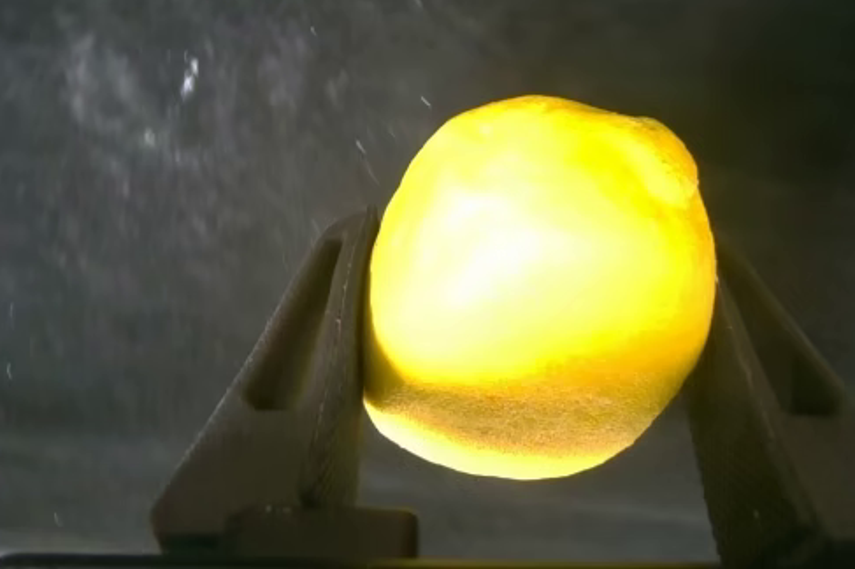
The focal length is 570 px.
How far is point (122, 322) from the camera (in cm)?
21.7
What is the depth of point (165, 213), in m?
0.184
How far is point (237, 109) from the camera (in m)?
0.159
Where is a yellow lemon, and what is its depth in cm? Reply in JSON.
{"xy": [539, 299], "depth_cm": 8.6}
